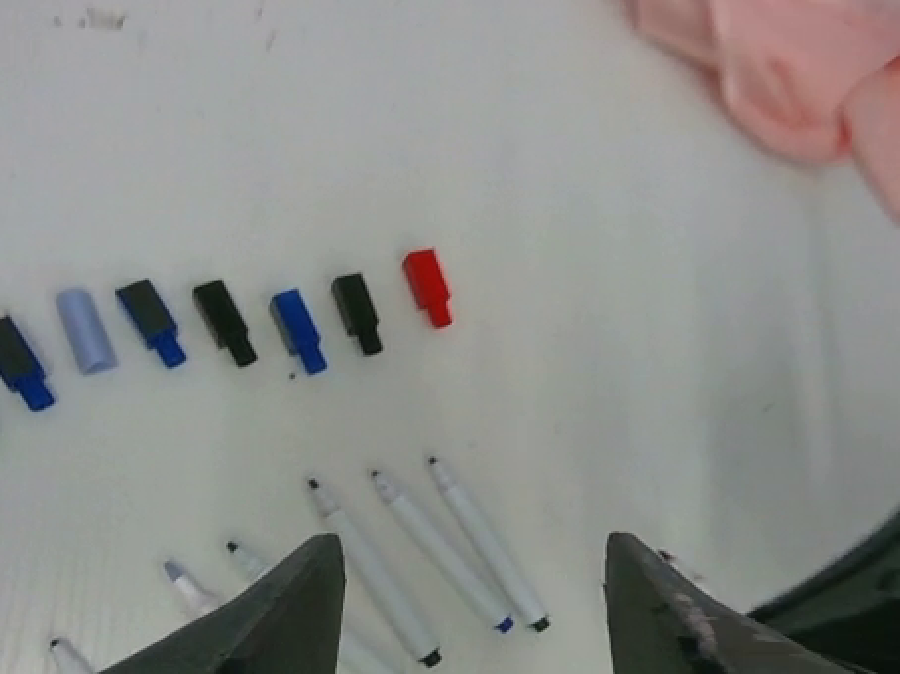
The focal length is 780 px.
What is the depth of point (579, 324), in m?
0.368
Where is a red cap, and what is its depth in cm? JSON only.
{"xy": [421, 264], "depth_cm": 33.3}
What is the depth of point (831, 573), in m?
0.261
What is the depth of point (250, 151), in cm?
32.6
